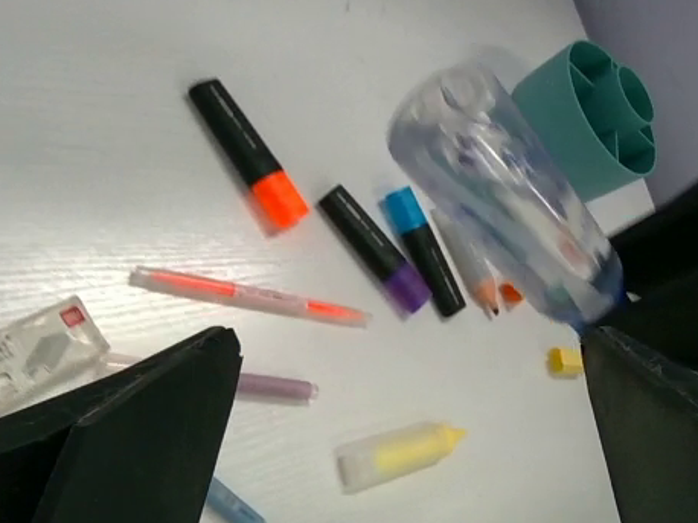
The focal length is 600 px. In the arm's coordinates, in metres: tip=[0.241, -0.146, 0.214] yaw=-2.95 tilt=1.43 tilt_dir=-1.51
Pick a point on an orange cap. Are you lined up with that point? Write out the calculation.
Orange cap: at (273, 191)
Spot straight below the gripper: (145, 459)
Gap right in the image ≈ 0.037 m
Gap up in the image ≈ 0.165 m
Image right, in the arm's axes = (cos(yaw), sin(yaw)) = (cos(-2.95), sin(-2.95)) = (-0.982, -0.190)
Image up, in the arm's axes = (-sin(yaw), cos(yaw)) = (0.190, -0.982)
Move = gap right * image right + gap up * image up = 0.037 * (-0.982, -0.190) + 0.165 * (0.190, -0.982) = (-0.005, -0.169) m
Target = tip + move = (0.241, -0.146) + (-0.005, -0.169) = (0.236, -0.315) m
Distance to move = sqrt((-0.005)^2 + (-0.169)^2) = 0.169 m
Lined up (within 0.02 m)? 0.169 >= 0.02, so no
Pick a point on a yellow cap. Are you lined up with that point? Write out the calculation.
Yellow cap: at (566, 362)
Spot straight below the gripper: (145, 459)
Gap right in the image ≈ 0.332 m
Gap up in the image ≈ 0.122 m
Image right, in the arm's axes = (cos(yaw), sin(yaw)) = (cos(-2.95), sin(-2.95)) = (-0.982, -0.190)
Image up, in the arm's axes = (-sin(yaw), cos(yaw)) = (0.190, -0.982)
Move = gap right * image right + gap up * image up = 0.332 * (-0.982, -0.190) + 0.122 * (0.190, -0.982) = (-0.303, -0.183) m
Target = tip + move = (0.241, -0.146) + (-0.303, -0.183) = (-0.062, -0.329) m
Distance to move = sqrt((-0.303)^2 + (-0.183)^2) = 0.354 m
Lined up (within 0.02 m)? 0.354 >= 0.02, so no
